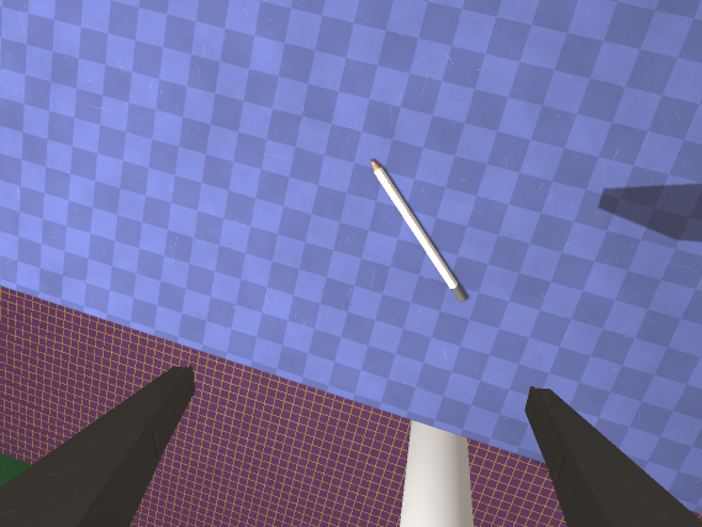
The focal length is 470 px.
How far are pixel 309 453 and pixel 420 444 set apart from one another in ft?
2.436

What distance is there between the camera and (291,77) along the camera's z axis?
0.388 metres

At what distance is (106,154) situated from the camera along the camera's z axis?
438 mm

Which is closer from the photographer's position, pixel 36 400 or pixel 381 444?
pixel 381 444

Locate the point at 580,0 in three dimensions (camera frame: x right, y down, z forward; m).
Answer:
(0.167, -0.191, 0.334)

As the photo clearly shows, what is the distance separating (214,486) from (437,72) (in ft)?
4.706

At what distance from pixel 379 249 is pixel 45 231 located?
13.27 inches

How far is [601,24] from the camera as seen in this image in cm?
33.6

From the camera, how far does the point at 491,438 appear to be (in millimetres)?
440

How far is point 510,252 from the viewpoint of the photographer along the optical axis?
0.392m

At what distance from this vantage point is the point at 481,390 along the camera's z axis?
0.429 meters

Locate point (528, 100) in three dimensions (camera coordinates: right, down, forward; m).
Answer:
(0.138, -0.126, 0.358)

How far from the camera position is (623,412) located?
40.9 cm

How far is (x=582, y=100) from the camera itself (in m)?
0.351

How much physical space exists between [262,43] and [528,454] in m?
0.433
